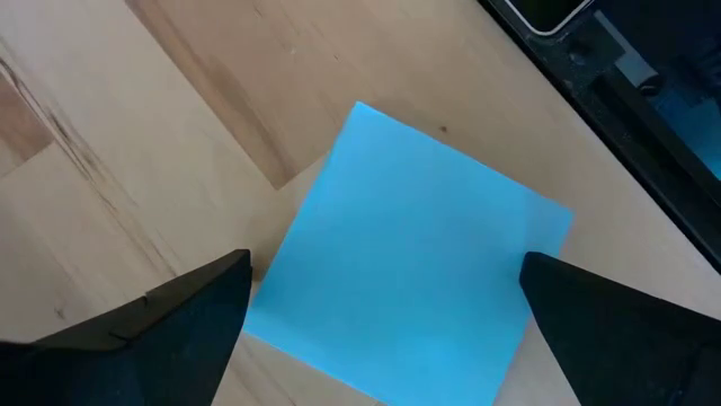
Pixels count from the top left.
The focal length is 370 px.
Judging by eye, pixel column 586, row 215 is 4.6 in from the camera.
The direct distance between pixel column 586, row 215 and pixel column 157, row 85 works out to 5.6 in.
distance from pixel column 464, row 285 to pixel column 581, row 226 is roughly 1.7 in
Pixel column 157, row 85 is at a depth of 4.5 in.
The camera sees pixel column 208, row 76 at a depth of 4.6 in.
The depth of pixel column 469, row 238 is 4.3 in.
The distance between the camera and pixel column 581, row 226 comes out to 4.5 in.
